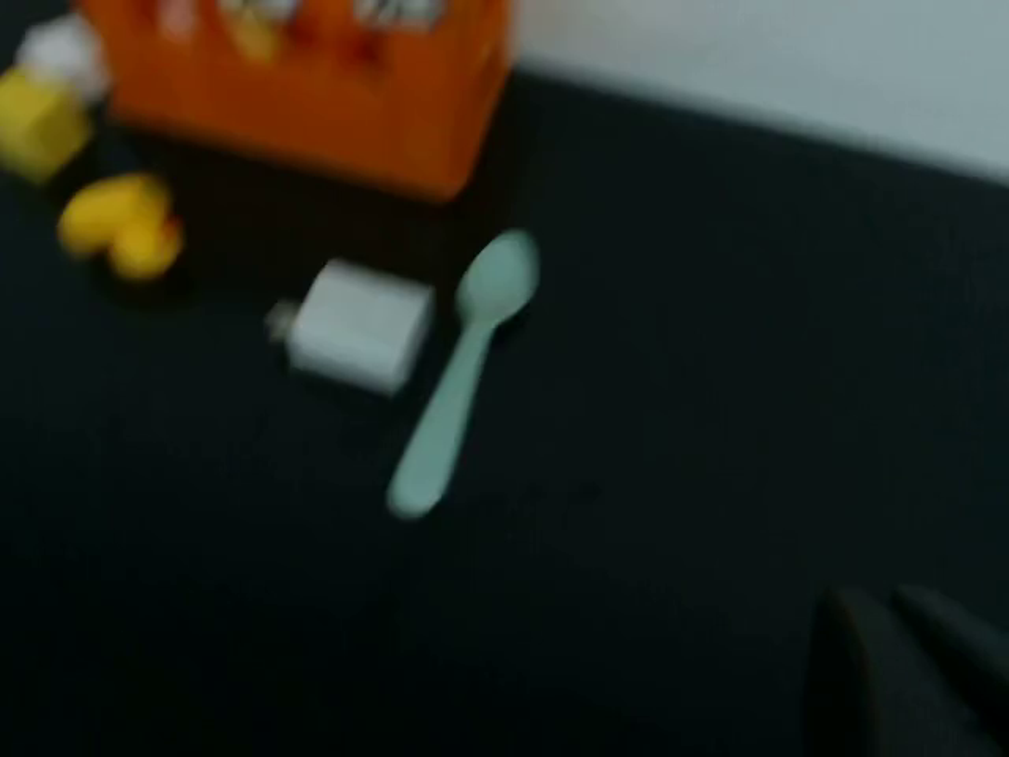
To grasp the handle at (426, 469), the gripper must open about 2.0 centimetres.
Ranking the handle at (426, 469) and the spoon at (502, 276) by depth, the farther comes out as the spoon.
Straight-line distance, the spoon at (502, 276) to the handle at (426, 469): 12.0 centimetres.
